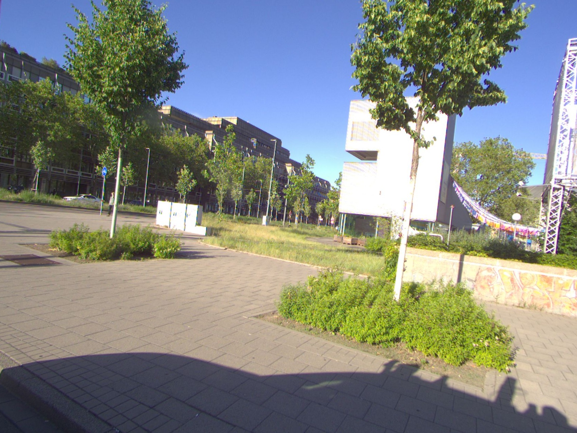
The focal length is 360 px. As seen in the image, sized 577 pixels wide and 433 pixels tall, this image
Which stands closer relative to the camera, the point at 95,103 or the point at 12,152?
the point at 95,103

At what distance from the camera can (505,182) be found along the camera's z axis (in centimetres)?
6175

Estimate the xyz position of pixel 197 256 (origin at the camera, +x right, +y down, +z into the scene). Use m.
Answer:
(-2.43, 1.04, 9.70)

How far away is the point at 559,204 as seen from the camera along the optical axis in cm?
1376

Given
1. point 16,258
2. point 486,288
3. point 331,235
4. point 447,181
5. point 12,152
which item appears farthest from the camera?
point 12,152

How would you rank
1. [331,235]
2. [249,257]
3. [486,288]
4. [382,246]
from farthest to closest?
[331,235] > [382,246] > [249,257] > [486,288]

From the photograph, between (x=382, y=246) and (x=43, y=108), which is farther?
(x=43, y=108)

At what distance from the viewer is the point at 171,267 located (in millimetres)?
7720

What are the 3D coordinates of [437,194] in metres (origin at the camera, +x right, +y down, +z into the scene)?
(13.15, -1.85, 30.76)

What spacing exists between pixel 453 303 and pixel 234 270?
4675 mm

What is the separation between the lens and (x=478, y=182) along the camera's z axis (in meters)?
67.3

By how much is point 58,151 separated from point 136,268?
175 feet

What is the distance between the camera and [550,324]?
6074 millimetres

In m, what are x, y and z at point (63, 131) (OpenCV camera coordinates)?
(-32.20, -11.67, 53.09)

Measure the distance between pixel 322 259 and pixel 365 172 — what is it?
24.4m

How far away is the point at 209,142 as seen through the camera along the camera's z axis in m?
80.9

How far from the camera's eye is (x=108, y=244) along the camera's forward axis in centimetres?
791

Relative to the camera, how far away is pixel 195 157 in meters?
78.6

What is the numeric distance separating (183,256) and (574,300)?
29.7 feet

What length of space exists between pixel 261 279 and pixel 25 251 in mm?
5142

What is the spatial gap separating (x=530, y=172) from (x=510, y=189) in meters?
11.1

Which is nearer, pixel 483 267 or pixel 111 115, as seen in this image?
pixel 483 267

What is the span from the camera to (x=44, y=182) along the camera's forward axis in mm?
63415
